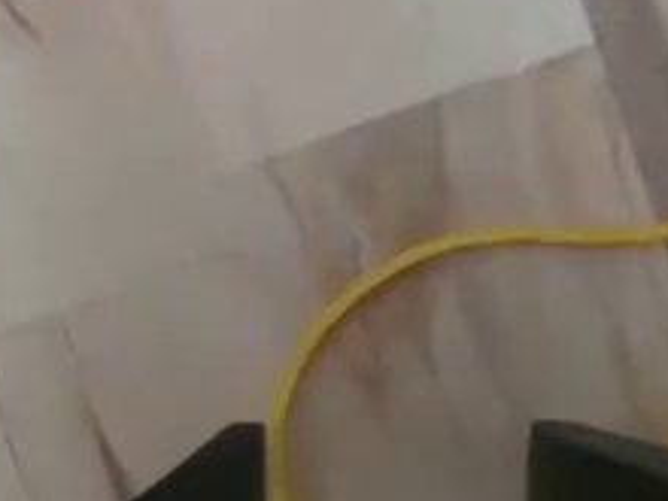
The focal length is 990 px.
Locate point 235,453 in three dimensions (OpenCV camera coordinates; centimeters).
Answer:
(-0.9, 1.9, 9.1)

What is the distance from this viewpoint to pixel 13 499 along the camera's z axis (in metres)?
0.117

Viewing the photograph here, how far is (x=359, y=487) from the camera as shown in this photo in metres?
0.114

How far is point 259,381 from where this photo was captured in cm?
11.6

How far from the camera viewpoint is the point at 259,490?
0.287 ft

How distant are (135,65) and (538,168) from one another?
49mm

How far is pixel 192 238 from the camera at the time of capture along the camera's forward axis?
0.382 ft

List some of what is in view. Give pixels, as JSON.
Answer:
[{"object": "loose yellow rubber band", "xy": [660, 347]}]

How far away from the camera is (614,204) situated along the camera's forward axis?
4.47 inches

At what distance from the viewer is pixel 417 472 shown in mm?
114

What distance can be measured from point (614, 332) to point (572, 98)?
0.089ft

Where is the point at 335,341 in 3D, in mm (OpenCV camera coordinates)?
(0, 11, 115)

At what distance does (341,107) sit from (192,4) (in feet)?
0.071

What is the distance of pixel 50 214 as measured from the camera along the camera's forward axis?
118mm

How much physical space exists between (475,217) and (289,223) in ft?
0.071
